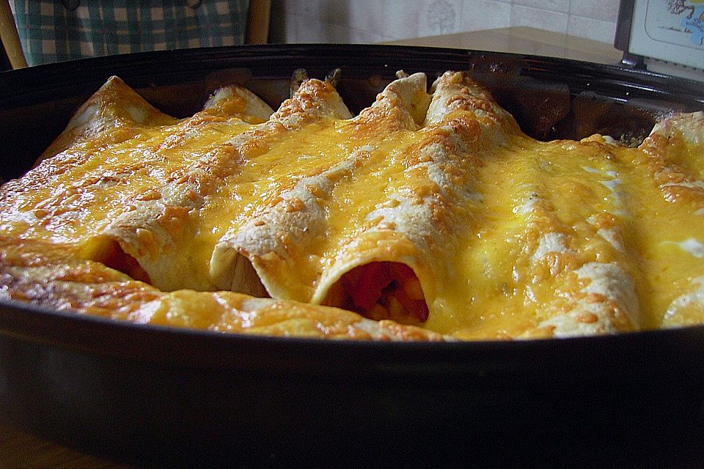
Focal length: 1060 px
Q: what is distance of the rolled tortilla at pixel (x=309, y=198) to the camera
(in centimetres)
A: 50.6cm
